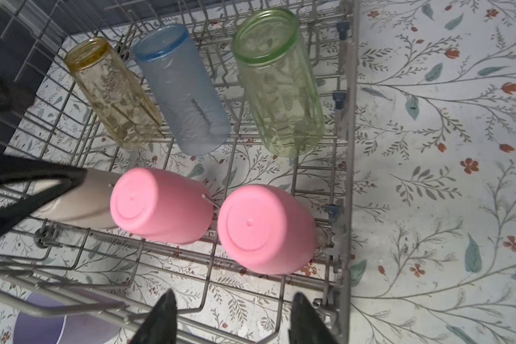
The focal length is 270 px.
Which direction of camera yaw, right or left, would bring the pink cup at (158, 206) closer to the middle of the image?
left
If the pink cup slides left in the image, does the sideways gap between it and the lilac opaque plastic tumbler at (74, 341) get smaller?
yes
Would the lilac opaque plastic tumbler get closer to the centre if the camera's view shifted left?
yes
